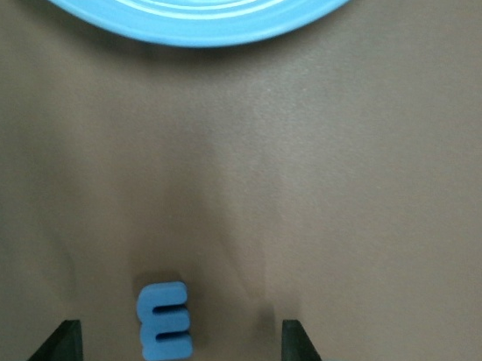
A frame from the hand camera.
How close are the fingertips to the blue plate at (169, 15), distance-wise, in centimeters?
Distance is 13.8cm.

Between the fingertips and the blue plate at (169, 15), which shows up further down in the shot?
In the shot, the fingertips appear further down.

